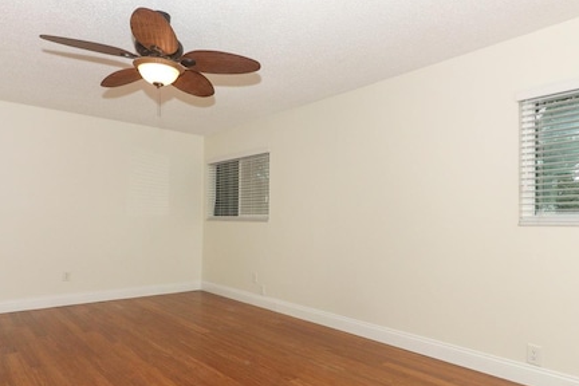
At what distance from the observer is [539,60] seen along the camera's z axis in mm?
2875

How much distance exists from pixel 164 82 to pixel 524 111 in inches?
99.7

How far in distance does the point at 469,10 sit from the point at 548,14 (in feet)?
1.75

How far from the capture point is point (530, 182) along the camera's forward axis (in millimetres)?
2909

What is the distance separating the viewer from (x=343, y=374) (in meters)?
2.86

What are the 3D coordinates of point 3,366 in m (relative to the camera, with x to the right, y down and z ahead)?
(-2.18, 1.32, 2.80)

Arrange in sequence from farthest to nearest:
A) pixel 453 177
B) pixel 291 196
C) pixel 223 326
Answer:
pixel 291 196 > pixel 223 326 > pixel 453 177

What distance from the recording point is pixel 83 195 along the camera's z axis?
5027mm

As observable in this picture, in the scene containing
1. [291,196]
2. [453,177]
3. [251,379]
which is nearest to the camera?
[251,379]

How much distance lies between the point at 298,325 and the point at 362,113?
2.33 m

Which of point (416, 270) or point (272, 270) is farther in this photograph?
point (272, 270)

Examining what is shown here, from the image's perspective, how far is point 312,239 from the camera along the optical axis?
4.45 metres

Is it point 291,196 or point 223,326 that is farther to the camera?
point 291,196

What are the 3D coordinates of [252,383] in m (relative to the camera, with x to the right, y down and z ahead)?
(-0.26, 1.33, 2.63)

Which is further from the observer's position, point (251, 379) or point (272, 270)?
point (272, 270)

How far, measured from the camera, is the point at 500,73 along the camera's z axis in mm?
3065

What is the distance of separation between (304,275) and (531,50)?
2960 millimetres

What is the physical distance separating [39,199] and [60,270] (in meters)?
0.93

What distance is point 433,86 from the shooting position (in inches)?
136

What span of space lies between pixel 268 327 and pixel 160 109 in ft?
9.51

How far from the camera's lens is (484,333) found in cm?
302

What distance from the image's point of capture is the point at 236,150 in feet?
18.5

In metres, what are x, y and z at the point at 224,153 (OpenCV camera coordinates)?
(-0.99, -0.58, 5.84)
